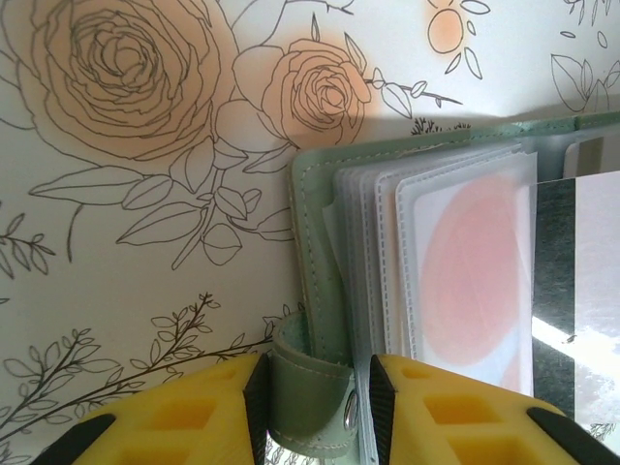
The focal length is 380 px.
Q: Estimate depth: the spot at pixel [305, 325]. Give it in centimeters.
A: around 10.0 cm
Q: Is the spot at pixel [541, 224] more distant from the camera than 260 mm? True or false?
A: false
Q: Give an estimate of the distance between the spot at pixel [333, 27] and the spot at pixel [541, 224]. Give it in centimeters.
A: around 8.4 cm
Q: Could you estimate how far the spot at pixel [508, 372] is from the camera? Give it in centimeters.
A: around 11.8 cm
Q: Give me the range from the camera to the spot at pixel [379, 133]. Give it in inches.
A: around 3.9 in
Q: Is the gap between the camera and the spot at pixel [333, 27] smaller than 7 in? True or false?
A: true
